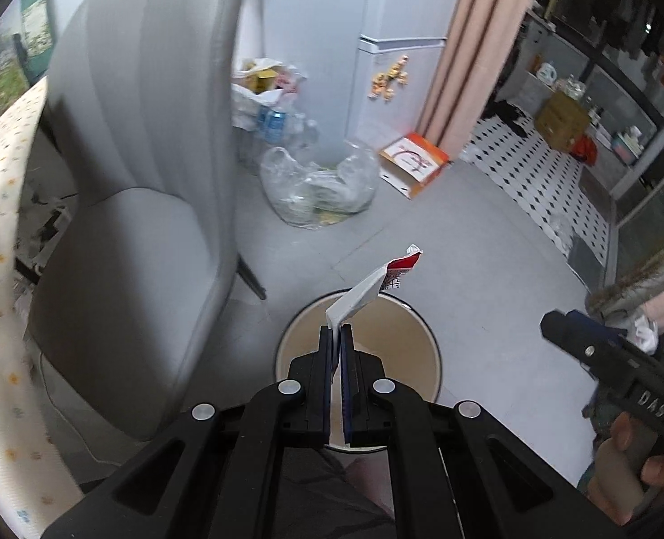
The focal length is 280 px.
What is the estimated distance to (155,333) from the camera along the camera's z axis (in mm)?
329

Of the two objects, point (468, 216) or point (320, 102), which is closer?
point (320, 102)

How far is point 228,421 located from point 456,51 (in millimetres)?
1176

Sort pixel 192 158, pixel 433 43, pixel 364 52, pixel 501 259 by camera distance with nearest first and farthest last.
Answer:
pixel 192 158 < pixel 364 52 < pixel 433 43 < pixel 501 259

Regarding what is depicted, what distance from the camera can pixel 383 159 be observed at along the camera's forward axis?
1.01 metres

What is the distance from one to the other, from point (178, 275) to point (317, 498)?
348 mm

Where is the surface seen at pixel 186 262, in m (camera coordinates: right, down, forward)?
(-0.221, -0.009, 0.378)

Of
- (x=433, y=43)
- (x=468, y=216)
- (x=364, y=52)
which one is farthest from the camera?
(x=468, y=216)

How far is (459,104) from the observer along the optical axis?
0.87 meters

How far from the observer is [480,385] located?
75.2 cm

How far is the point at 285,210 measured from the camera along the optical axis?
87.6cm

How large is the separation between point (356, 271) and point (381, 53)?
674 mm

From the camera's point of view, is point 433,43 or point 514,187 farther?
point 514,187

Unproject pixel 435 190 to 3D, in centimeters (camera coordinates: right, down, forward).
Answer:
(44.2, -33.7, 108.7)

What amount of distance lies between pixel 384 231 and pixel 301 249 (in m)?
0.30

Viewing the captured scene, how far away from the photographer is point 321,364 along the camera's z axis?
96 millimetres

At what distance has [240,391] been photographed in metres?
0.69

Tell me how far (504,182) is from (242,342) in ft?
4.61

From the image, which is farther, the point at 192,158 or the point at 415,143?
the point at 415,143

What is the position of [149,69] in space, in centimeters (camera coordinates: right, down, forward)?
(-25.6, -27.8, 24.3)

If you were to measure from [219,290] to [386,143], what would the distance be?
2.961ft

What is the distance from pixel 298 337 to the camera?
40.5 cm

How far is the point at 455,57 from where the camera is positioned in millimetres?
729
